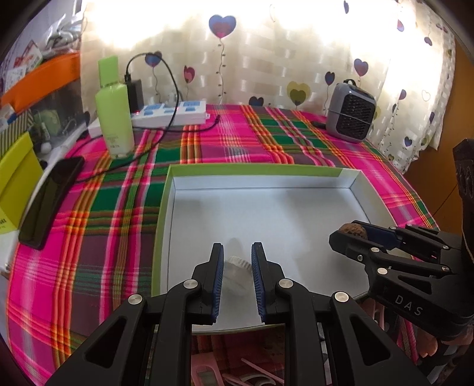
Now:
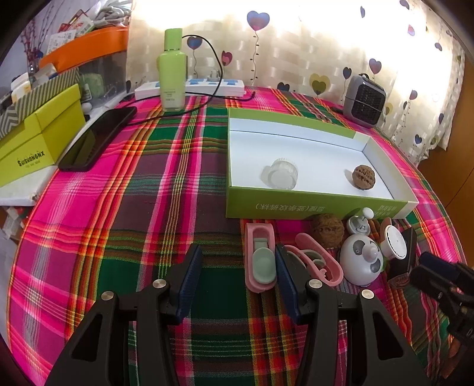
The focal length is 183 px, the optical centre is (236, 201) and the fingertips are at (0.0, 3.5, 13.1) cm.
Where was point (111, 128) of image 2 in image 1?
[59, 190]
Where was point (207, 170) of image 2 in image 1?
[146, 263]
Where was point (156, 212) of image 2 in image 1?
[102, 318]
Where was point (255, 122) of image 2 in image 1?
[207, 179]
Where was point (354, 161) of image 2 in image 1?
[339, 208]
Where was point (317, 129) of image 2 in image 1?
[290, 174]
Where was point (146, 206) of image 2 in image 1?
[92, 310]
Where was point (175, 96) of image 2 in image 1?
[119, 142]
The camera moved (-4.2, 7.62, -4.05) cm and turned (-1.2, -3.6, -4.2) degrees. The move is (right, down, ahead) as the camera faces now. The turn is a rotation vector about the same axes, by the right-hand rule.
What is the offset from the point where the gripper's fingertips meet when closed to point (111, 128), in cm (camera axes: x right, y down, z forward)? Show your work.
Match in image 1: (59, 190)
Lens distortion: too large to triangulate
Estimated depth ≈ 21.0 cm
Right of the camera ≈ -18.6 cm
Down from the camera ≈ -10.9 cm
Offset = (right, down, depth) - fingertips = (-18.6, -10.9, 21.0) - (0.0, 3.5, 13.1) = (-18.6, -14.4, 7.9) cm
Would the fingertips close on that exact spot? no
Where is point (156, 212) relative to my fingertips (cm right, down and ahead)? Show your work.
Match in image 1: (102, 318)
Lens distortion: too large to triangulate
Estimated depth ≈ 14.5 cm
Right of the camera ≈ -6.8 cm
Down from the camera ≈ 0.9 cm
Offset = (right, down, depth) - fingertips = (-6.8, 0.9, 14.5) - (0.0, 3.5, 13.1) = (-6.8, -2.6, 1.4) cm
Would the fingertips close on that exact spot? no
